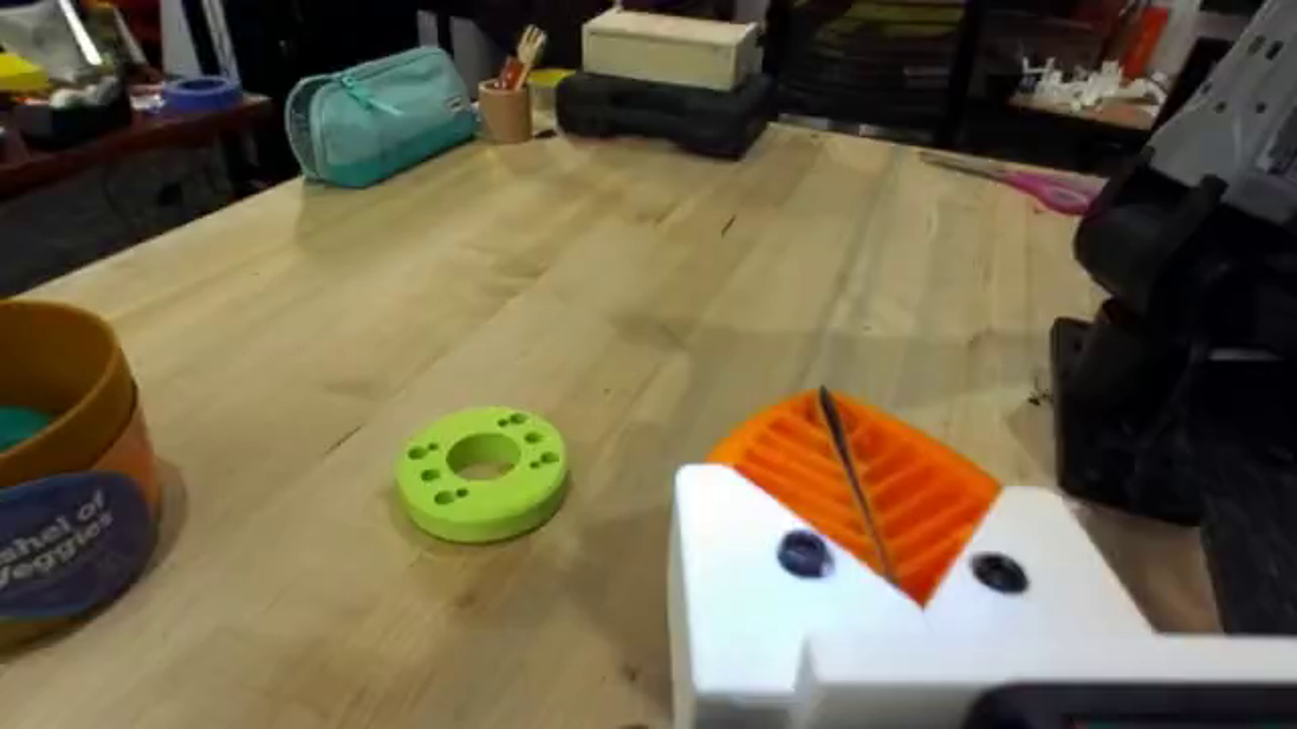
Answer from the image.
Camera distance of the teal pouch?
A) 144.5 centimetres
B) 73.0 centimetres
B) 73.0 centimetres
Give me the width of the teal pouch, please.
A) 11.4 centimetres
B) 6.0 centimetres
A) 11.4 centimetres
